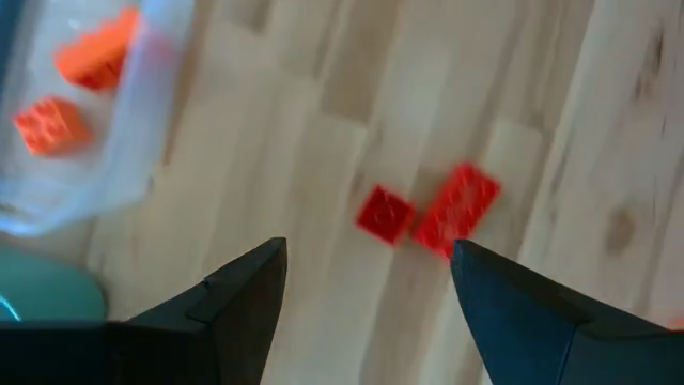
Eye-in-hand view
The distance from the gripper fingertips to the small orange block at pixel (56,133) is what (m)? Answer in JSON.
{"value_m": 0.251}
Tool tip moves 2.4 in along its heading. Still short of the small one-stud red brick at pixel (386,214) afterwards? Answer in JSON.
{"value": true}
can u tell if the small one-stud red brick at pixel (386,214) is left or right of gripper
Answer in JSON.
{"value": "right"}
